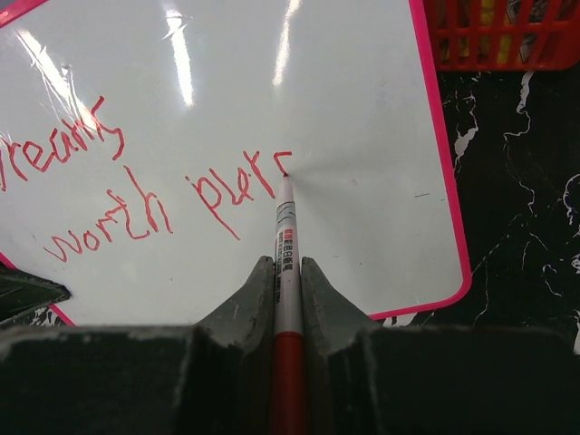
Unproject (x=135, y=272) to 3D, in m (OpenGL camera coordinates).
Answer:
(-0.126, -0.041, -0.282)

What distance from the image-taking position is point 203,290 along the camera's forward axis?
28.5cm

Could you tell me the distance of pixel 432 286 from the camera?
25.8 centimetres

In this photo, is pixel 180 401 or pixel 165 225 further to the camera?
pixel 165 225

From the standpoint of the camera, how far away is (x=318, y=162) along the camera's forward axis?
21.8 centimetres

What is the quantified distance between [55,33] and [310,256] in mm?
200

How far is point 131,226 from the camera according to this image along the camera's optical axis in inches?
10.15

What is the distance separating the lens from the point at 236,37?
186mm

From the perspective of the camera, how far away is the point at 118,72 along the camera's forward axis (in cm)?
20.0

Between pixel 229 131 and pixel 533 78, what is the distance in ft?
0.832

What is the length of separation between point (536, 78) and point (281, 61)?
0.228 meters

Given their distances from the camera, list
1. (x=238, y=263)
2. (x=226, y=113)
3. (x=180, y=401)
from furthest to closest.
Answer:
(x=238, y=263)
(x=226, y=113)
(x=180, y=401)

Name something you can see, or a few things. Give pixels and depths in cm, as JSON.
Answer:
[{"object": "marker", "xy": [286, 227], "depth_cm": 16.0}]

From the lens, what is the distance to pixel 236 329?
77mm

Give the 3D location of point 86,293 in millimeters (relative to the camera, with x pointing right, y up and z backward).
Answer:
(-178, -62, -302)

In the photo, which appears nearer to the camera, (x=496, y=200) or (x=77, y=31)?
(x=77, y=31)

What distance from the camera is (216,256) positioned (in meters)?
0.264

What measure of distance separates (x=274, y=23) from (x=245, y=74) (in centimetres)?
3.0
